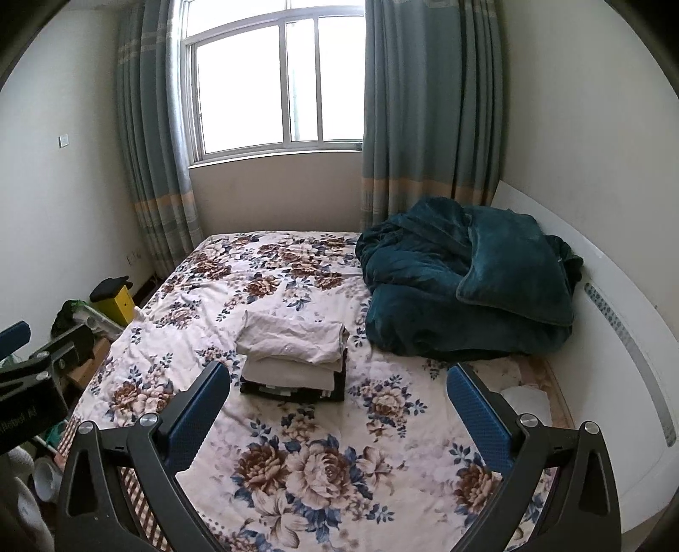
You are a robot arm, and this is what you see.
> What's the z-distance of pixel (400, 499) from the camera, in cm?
about 43.7 centimetres
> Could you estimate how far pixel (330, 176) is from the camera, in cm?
about 155.7 centimetres
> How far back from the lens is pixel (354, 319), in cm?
about 96.2 centimetres
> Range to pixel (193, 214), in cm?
about 163.9 centimetres
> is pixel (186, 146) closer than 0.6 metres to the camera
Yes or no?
no
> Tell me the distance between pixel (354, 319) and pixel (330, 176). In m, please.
about 1.013 metres
